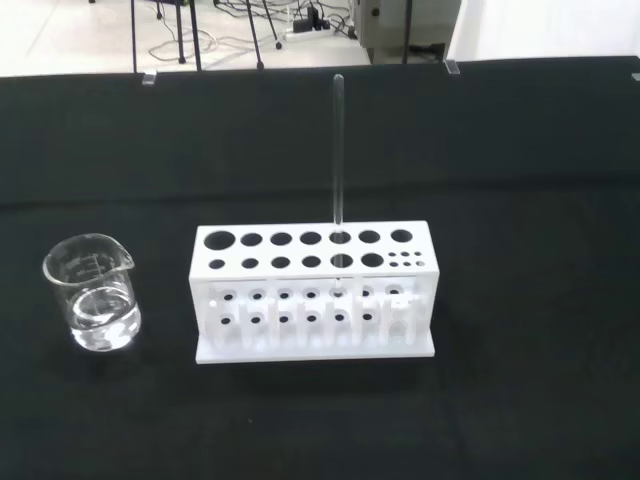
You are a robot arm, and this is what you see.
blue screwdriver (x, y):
Not in view
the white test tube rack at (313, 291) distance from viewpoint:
23.0 inches
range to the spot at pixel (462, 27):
71.7 inches
